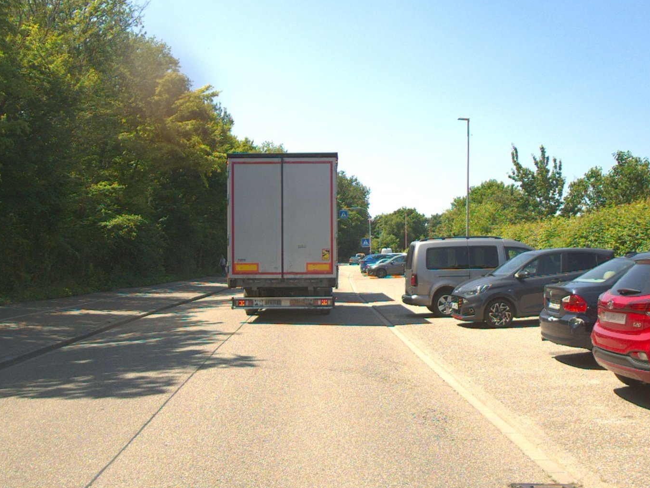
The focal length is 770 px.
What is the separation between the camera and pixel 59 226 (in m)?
28.6

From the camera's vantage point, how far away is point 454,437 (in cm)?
677

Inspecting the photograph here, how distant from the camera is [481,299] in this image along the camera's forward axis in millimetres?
15781

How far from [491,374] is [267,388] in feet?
9.88

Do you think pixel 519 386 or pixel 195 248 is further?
pixel 195 248

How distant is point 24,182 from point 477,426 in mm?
21304

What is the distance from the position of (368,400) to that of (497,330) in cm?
730

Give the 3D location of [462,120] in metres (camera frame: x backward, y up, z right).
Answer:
(-42.81, 6.49, 7.56)

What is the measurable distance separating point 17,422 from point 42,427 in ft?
1.20

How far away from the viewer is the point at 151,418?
714 centimetres

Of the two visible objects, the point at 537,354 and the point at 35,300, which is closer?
the point at 537,354

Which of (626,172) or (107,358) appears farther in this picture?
(626,172)

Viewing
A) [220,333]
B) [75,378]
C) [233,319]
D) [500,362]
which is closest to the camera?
[75,378]

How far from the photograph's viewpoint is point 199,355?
1186 cm

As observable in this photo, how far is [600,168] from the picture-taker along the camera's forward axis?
94.8ft

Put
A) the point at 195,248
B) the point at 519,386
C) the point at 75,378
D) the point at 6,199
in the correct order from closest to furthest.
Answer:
1. the point at 519,386
2. the point at 75,378
3. the point at 6,199
4. the point at 195,248

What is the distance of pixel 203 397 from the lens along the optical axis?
8300 millimetres

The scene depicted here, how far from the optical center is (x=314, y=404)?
26.1ft

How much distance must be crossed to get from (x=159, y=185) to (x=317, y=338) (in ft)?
123

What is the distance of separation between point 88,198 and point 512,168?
22.1m

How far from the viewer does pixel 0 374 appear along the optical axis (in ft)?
35.7

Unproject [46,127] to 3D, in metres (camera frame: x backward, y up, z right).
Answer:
(-24.21, 3.48, -8.76)

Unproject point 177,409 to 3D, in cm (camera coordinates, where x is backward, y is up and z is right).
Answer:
(-762, -156, -146)
